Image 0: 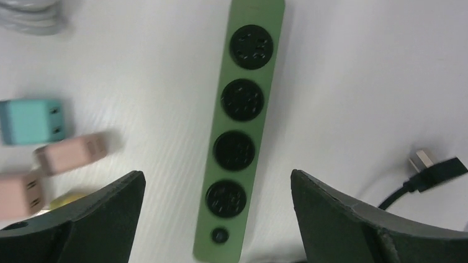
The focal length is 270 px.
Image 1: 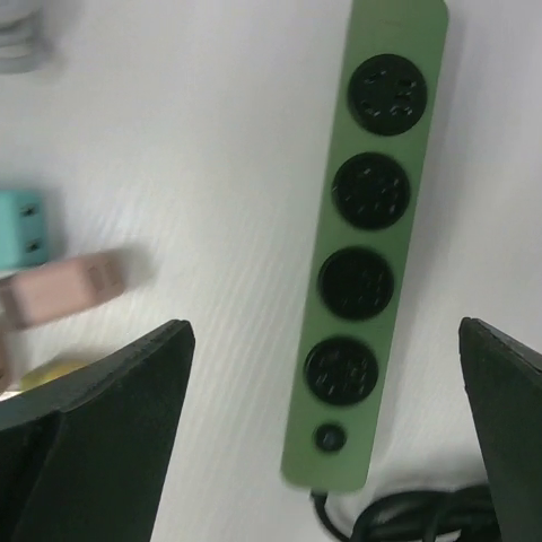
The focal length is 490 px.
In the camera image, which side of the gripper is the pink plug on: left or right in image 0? left
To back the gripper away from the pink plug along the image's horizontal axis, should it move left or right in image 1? right
